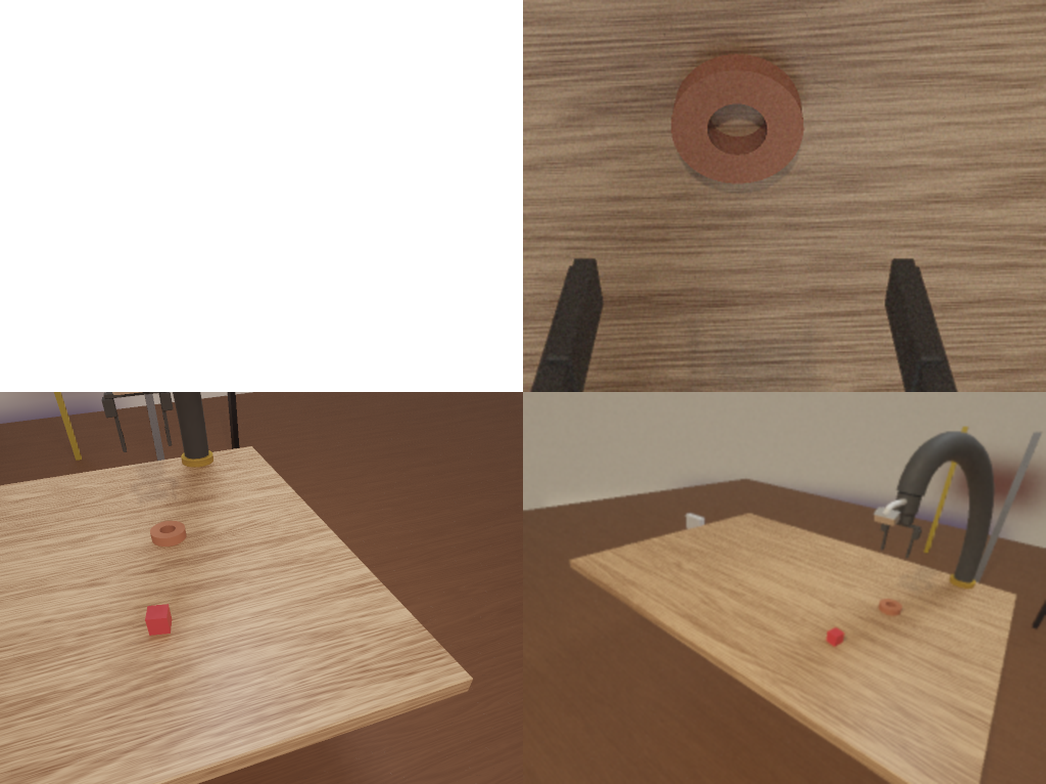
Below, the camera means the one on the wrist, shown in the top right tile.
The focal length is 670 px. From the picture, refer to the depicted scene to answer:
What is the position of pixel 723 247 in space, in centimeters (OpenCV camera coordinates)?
(-3.9, 3.3, 42.6)

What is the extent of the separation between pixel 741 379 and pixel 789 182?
7.24 inches

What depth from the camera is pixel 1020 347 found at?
0.494m

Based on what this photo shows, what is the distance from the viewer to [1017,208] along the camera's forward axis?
41.6cm

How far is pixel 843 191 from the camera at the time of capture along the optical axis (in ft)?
1.321

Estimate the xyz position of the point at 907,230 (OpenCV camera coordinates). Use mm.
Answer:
(76, 21, 423)

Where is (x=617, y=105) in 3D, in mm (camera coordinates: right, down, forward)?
(-93, -50, 360)

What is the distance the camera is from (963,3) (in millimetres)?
334

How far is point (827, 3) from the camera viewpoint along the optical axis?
0.331 metres

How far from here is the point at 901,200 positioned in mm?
409

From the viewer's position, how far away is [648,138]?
1.227ft

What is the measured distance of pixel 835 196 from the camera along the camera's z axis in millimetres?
405

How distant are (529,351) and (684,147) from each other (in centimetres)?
22.6

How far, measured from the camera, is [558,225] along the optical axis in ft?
1.344
